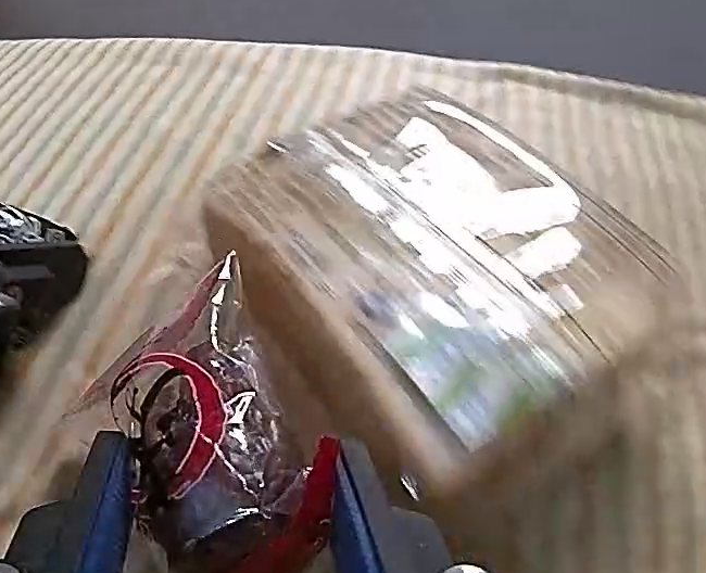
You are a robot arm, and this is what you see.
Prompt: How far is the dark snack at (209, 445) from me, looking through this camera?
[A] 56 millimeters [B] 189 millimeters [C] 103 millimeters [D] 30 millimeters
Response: C

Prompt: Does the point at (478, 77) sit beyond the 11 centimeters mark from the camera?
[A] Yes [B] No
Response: A

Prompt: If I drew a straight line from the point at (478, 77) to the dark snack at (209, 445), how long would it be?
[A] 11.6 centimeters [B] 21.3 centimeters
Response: B

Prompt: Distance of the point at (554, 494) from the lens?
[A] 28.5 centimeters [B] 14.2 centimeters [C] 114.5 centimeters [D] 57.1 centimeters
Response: B

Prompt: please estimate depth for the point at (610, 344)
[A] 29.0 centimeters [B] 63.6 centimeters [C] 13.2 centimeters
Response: C

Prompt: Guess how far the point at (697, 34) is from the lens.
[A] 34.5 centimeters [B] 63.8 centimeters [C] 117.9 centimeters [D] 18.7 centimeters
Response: B

